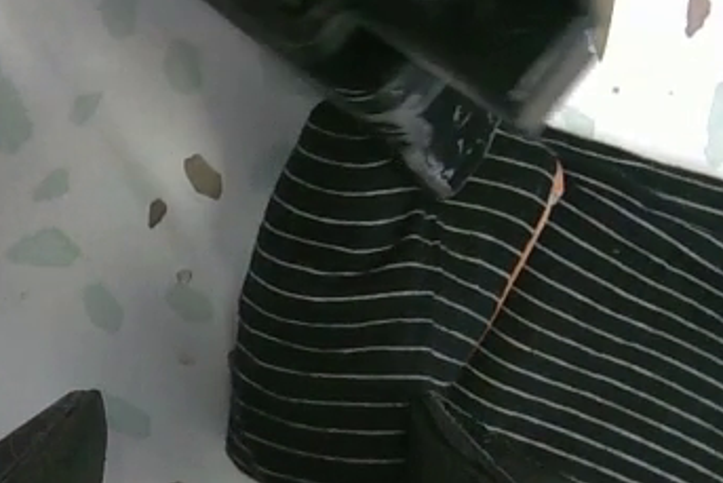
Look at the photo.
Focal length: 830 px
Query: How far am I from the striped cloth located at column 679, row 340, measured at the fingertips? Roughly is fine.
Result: Approx. 10 centimeters
